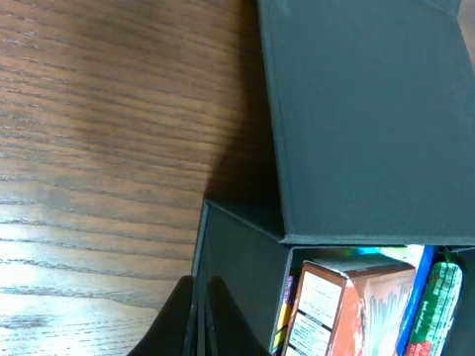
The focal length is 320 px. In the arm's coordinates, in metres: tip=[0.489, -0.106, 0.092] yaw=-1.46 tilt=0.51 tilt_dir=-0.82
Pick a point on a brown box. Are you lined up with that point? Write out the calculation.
Brown box: pixel (353, 287)
Spot straight below the gripper: (126, 211)
Error right in the picture ≈ 0.080 m
Error up in the picture ≈ -0.021 m
Picture right, in the arm's axes = (cos(yaw), sin(yaw)) = (cos(-1.46), sin(-1.46)) = (0.111, -0.994)
Picture up, in the arm's axes = (-sin(yaw), cos(yaw)) = (0.994, 0.111)
Move = error right · picture right + error up · picture up = 0.080 · (0.111, -0.994) + (-0.021) · (0.994, 0.111) = (-0.012, -0.082) m
Target = tip + move = (0.489, -0.106) + (-0.012, -0.082) = (0.477, -0.188) m
Distance to move = √((-0.012)² + (-0.082)²) = 0.083 m
Lined up (within 0.02 m)? 0.083 ≥ 0.02, so no
